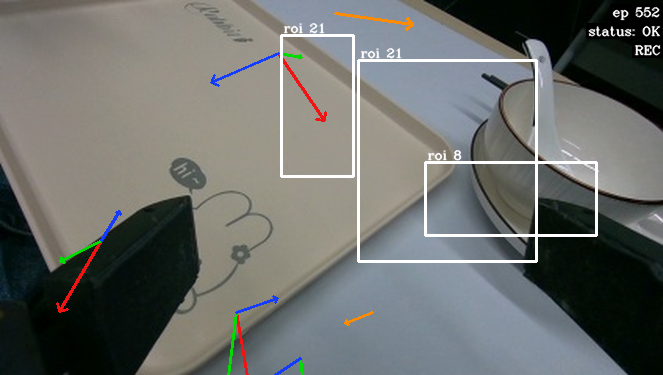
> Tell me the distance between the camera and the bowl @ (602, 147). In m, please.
0.251 m
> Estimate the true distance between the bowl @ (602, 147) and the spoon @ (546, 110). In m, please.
0.053 m
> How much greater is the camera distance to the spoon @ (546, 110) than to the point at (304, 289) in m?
0.051 m
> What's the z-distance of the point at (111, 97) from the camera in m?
0.265 m
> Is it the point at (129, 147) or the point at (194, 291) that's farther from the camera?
the point at (129, 147)
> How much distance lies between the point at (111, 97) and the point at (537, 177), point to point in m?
0.307 m
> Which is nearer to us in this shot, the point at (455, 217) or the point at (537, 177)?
the point at (537, 177)
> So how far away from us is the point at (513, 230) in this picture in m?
0.208 m
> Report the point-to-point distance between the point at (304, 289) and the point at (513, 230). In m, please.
0.132 m
